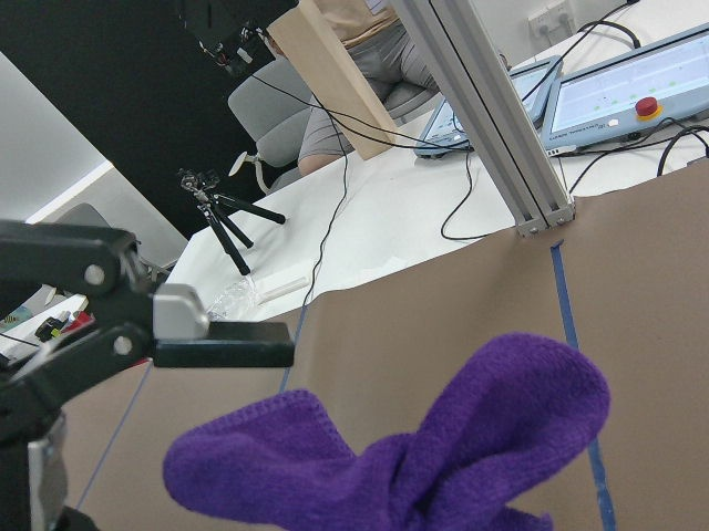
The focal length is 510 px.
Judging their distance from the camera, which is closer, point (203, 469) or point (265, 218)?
point (203, 469)

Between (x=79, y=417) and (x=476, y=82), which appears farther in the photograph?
(x=79, y=417)

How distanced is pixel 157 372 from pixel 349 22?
43.77 inches

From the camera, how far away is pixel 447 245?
2.968ft

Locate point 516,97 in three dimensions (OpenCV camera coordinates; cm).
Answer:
(16.3, -16.8, 51.8)

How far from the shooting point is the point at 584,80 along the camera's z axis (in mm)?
941

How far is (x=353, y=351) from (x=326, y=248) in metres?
0.491

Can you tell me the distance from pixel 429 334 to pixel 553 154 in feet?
1.456

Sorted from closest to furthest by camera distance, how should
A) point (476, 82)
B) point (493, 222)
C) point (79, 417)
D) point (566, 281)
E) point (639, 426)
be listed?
1. point (639, 426)
2. point (476, 82)
3. point (566, 281)
4. point (493, 222)
5. point (79, 417)

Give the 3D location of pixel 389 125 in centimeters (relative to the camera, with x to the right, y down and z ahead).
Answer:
(8.4, -34.9, 129.0)

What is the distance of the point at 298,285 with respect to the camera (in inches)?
43.36

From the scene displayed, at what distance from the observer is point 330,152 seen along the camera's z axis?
148.0cm

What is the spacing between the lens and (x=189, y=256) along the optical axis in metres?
1.608

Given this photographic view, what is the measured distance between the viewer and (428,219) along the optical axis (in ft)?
3.255

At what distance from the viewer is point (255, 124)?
2.504m

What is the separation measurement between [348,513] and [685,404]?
1.201ft

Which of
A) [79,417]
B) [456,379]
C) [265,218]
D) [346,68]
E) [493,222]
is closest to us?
[456,379]

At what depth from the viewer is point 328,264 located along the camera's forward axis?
1.098 metres

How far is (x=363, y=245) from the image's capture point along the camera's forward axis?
3.498ft

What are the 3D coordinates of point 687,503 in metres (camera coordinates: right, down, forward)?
(0.237, 0.172, 0.365)

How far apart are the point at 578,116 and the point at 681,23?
28.2 centimetres

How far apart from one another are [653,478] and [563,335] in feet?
0.525

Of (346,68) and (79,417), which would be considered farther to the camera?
(346,68)
